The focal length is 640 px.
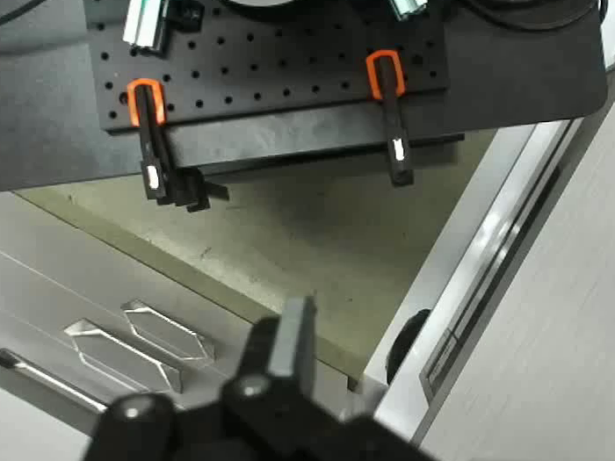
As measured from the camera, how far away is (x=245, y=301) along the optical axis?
1535 millimetres

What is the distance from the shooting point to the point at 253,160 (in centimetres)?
58.5

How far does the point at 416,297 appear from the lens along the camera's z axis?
1418 mm

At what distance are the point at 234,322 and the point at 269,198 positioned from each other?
308 millimetres

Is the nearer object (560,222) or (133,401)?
(133,401)

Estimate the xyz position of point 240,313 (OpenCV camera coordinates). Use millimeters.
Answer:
(-156, 196, 1538)

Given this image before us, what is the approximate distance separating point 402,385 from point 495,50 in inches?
24.80

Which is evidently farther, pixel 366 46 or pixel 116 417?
pixel 366 46

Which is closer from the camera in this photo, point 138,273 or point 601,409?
point 601,409

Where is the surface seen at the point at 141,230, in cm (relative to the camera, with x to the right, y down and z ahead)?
(-38.7, 0.1, 156.5)

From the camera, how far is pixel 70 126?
600 mm

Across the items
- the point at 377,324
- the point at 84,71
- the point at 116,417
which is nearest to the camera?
the point at 116,417

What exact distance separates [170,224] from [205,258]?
11.4 cm

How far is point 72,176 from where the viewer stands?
0.60m

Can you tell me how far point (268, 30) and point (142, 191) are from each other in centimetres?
106.3

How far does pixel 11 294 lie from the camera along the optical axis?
878 millimetres

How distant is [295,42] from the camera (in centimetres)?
55.9

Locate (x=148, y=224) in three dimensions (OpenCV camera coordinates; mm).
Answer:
(-370, -13, 1563)

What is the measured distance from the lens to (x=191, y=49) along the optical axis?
57.1 cm

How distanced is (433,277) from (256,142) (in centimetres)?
90.9

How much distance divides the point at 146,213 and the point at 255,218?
25.8 cm

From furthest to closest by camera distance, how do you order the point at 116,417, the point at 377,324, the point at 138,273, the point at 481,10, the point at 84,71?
the point at 377,324
the point at 138,273
the point at 84,71
the point at 481,10
the point at 116,417

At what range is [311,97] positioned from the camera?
55.6 centimetres
